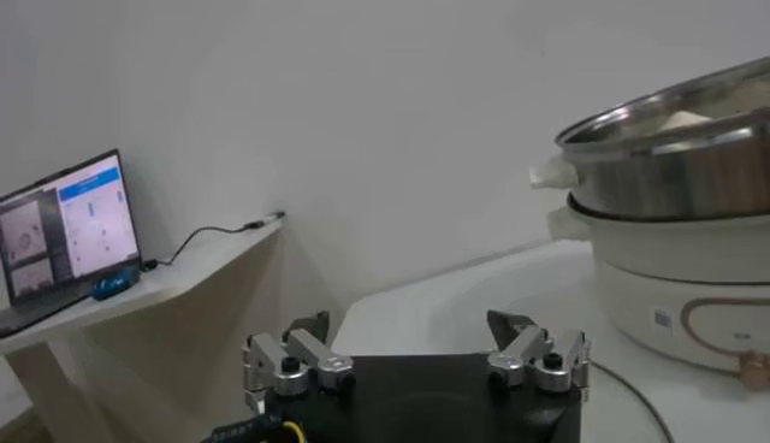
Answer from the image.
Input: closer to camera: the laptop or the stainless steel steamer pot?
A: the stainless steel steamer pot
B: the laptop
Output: A
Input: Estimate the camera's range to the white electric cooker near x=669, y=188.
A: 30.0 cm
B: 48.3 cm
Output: A
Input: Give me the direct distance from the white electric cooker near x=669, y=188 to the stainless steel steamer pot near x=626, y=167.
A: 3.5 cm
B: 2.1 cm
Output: A
